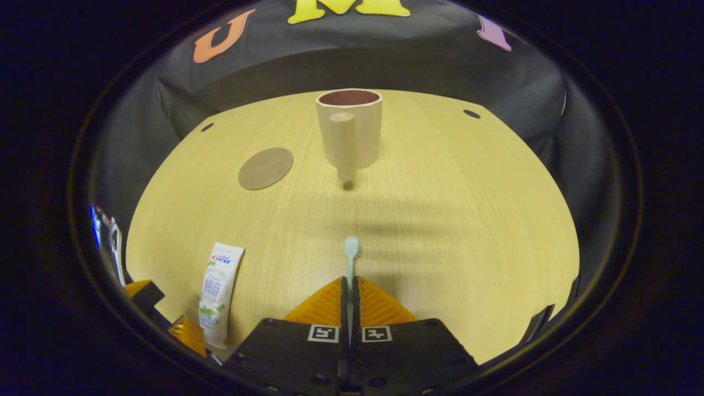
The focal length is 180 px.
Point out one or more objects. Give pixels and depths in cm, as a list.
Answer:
- wooden desktop (440, 220): 17.8 cm

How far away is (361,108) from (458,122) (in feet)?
0.956

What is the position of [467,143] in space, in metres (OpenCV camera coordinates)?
(0.213, -0.124, 0.260)

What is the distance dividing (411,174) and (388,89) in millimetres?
404

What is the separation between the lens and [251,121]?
358 mm

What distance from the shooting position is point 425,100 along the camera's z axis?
0.377 m

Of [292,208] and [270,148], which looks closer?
[292,208]

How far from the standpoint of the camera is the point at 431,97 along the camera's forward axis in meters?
0.395

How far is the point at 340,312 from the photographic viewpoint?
8.7 cm

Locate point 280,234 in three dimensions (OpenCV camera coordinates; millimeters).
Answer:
(-78, 40, 177)

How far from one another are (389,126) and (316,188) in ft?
0.648

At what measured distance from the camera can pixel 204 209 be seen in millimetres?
199

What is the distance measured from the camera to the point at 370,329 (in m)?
0.063

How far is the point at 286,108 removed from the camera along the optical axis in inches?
14.99

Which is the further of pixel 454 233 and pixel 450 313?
pixel 454 233

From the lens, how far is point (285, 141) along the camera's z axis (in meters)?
0.282

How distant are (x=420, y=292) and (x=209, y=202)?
12.23 inches

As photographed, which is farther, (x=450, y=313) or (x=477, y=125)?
(x=477, y=125)
